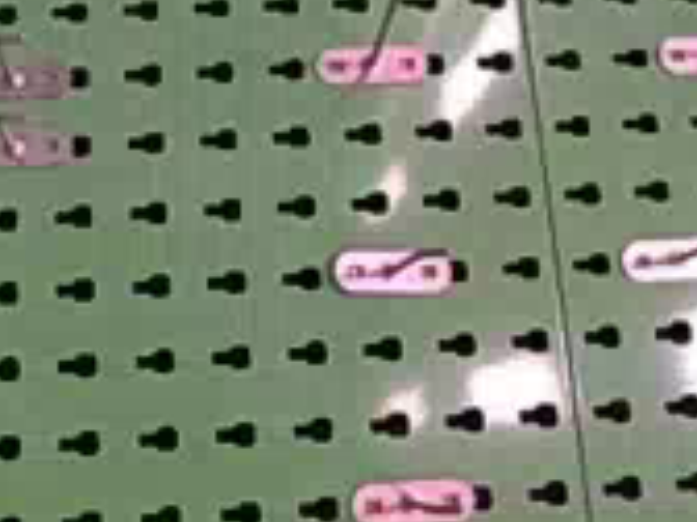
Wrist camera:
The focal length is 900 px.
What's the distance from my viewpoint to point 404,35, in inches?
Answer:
25.3 inches
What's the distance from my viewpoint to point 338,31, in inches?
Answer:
25.0 inches
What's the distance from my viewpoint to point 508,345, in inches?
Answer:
23.8 inches
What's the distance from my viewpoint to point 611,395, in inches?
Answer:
24.0 inches
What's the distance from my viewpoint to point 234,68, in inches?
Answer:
24.2 inches
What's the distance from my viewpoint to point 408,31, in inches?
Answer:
25.4 inches
